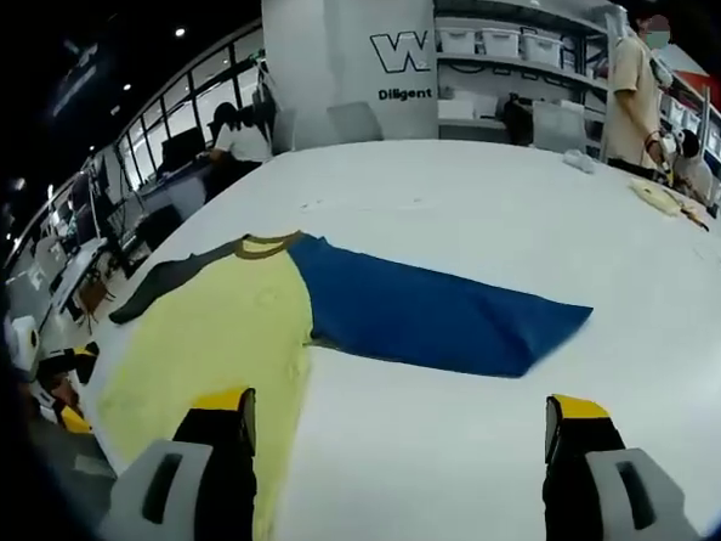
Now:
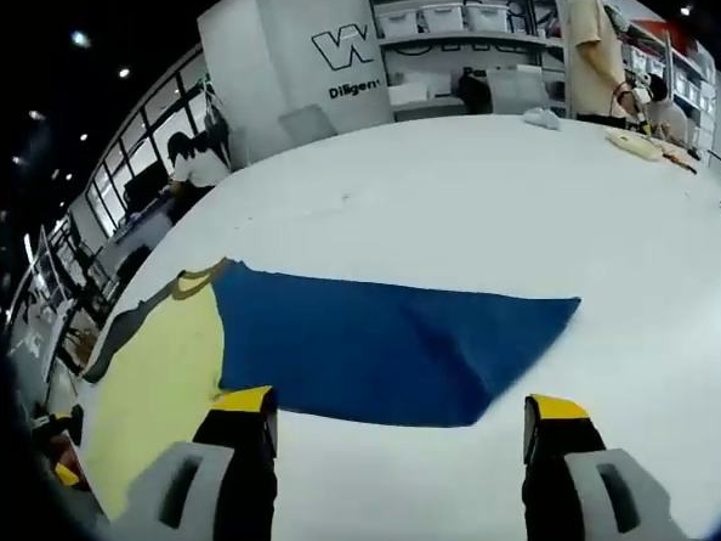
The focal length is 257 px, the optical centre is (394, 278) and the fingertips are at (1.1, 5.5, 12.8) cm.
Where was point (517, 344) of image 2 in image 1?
[541, 334]
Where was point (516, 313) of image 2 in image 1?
[546, 311]
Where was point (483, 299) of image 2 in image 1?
[525, 297]
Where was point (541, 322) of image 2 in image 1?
[562, 320]
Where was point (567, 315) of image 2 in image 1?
[580, 319]
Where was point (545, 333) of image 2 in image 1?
[564, 328]
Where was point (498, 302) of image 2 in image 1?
[535, 300]
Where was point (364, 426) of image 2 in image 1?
[423, 376]
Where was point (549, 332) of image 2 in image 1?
[566, 328]
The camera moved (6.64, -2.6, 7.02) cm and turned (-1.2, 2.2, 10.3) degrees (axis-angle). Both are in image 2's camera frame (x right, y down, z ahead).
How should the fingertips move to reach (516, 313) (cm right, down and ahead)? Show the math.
Same point in image 1: (546, 311)
Lens distortion: too large to triangulate
Estimated depth ≈ 17.6 cm
Right of the camera ≈ 9.2 cm
Down from the camera ≈ 2.6 cm
From the fingertips = (right, down, depth) - fingertips = (9.2, 2.6, 17.6) - (1.1, 5.5, 12.8) = (8.1, -2.9, 4.8) cm
Would closing now pinch that exact spot? no
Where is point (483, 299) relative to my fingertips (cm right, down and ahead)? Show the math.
Same point in image 1: (525, 297)
Lens distortion: too large to triangulate
Estimated depth ≈ 19.3 cm
Right of the camera ≈ 7.0 cm
Down from the camera ≈ 1.6 cm
From the fingertips = (right, down, depth) - fingertips = (7.0, 1.6, 19.3) - (1.1, 5.5, 12.8) = (5.9, -3.9, 6.5) cm
Would closing now pinch that exact spot? no
